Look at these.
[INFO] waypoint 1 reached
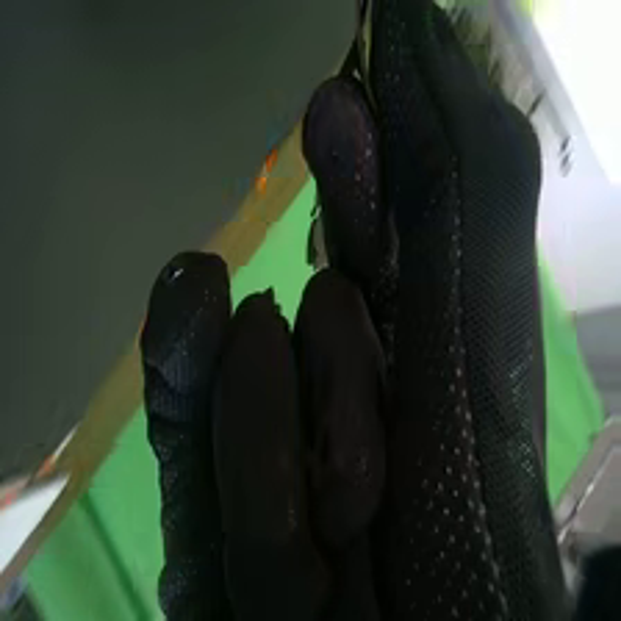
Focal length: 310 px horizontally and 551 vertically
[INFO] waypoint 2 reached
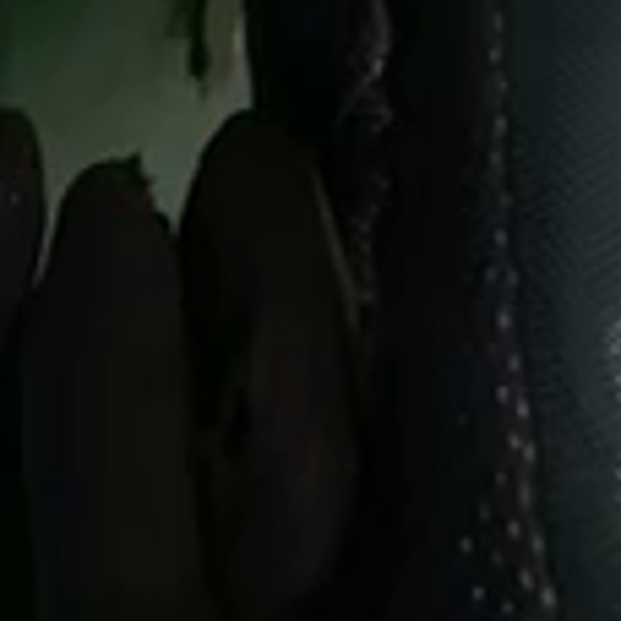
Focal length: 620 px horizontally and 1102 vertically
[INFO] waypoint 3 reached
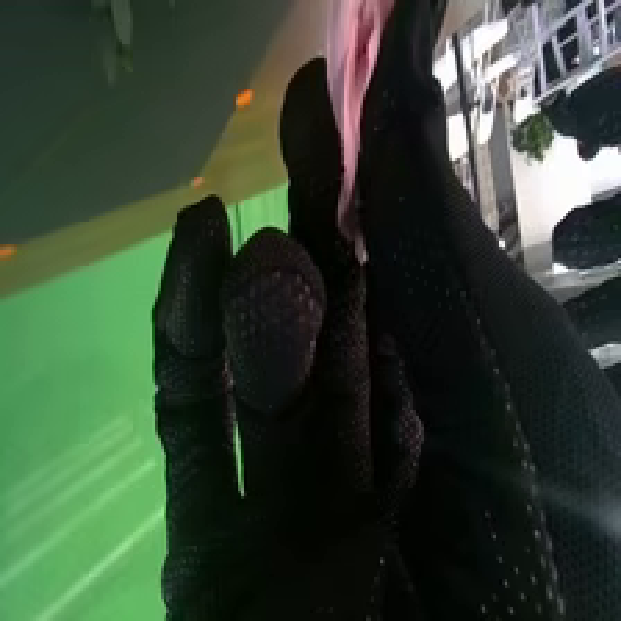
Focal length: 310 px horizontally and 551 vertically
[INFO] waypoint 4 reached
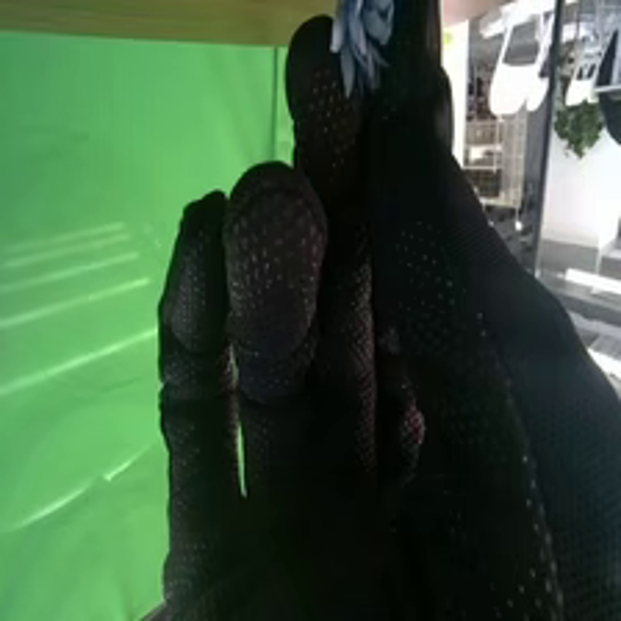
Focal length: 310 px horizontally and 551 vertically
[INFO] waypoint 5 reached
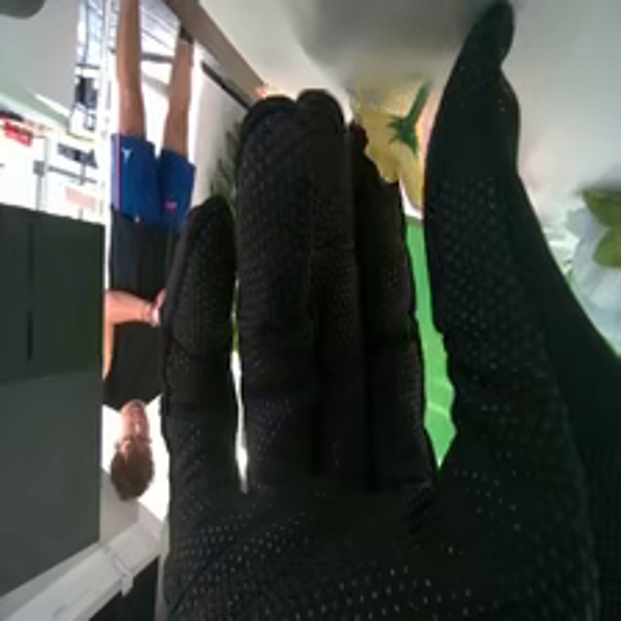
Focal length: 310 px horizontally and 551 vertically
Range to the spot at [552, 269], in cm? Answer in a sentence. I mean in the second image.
The distance between the lens and the spot at [552, 269] is 6.7 cm.

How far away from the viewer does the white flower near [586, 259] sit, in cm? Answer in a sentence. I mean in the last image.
Along the camera's viewing axis, the white flower near [586, 259] is 13.8 cm out.

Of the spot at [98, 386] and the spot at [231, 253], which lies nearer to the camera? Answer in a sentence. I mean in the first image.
Looking at the spot at [98, 386] and the spot at [231, 253], the camera sits closer to the spot at [98, 386].

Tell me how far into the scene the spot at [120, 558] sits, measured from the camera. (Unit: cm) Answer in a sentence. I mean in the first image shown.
Looking through the camera, the spot at [120, 558] is about 116.1 cm away.

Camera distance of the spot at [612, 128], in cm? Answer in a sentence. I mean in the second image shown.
The distance from the camera to the spot at [612, 128] is 6.8 cm.

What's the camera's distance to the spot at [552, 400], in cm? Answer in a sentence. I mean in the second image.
The distance between the lens and the spot at [552, 400] is 6.7 cm.

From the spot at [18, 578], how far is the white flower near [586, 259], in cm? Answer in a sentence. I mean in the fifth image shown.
Measured point to point, the spot at [18, 578] and the white flower near [586, 259] are 75.0 cm apart.

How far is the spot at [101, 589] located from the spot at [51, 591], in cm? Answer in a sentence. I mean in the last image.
A string stretched from the spot at [101, 589] to the spot at [51, 591] would measure 34.6 cm.

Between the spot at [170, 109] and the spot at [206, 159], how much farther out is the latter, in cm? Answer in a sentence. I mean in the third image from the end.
The difference in camera distance, the spot at [206, 159] minus the spot at [170, 109], is 9.6 cm.

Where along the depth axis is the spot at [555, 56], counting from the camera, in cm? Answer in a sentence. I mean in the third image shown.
The spot at [555, 56] lies at roughly 228.1 cm from the camera.

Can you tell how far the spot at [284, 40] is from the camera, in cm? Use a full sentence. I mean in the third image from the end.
The camera's distance to the spot at [284, 40] comes out to 20.1 cm.

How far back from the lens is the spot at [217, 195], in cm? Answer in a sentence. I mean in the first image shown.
From where the picture was taken, the spot at [217, 195] is about 28.7 cm away.

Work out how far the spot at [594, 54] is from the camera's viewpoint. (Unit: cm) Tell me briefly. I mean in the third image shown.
The spot at [594, 54] sits 216.5 cm from the camera.

